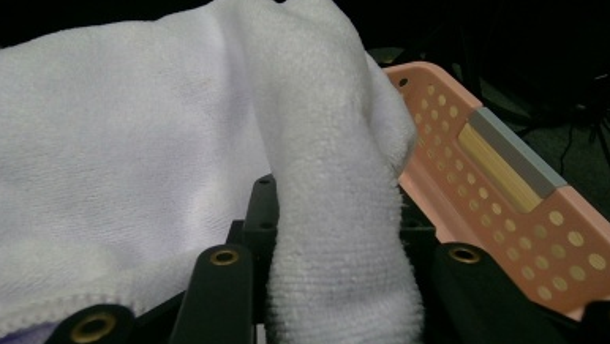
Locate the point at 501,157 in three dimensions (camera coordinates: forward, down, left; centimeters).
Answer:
(24.3, -1.0, -13.7)

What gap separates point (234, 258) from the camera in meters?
0.071

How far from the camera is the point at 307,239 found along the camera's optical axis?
0.070 metres

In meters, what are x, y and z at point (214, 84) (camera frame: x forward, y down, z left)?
(0.149, -0.038, 0.040)

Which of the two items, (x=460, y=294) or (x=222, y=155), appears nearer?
(x=460, y=294)

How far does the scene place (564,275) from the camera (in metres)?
0.216

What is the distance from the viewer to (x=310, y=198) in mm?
75

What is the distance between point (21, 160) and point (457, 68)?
1.402 m

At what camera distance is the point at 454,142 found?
10.97 inches

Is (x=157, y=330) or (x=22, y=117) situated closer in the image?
(x=157, y=330)

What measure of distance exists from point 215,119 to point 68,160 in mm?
57

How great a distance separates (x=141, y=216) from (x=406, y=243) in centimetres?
10.0

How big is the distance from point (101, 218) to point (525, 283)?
26.5 cm

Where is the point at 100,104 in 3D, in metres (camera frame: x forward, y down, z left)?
(0.135, -0.027, 0.082)

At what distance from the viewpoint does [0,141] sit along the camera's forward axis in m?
0.115

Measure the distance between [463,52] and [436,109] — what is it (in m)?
1.040

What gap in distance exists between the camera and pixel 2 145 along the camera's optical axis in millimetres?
115

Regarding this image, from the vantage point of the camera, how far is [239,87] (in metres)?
0.150

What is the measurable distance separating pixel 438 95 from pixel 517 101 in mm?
1250

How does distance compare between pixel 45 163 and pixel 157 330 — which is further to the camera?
pixel 45 163

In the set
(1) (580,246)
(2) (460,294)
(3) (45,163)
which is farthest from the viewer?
(1) (580,246)

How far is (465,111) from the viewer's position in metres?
0.264

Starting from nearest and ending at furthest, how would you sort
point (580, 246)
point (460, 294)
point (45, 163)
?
point (460, 294)
point (45, 163)
point (580, 246)
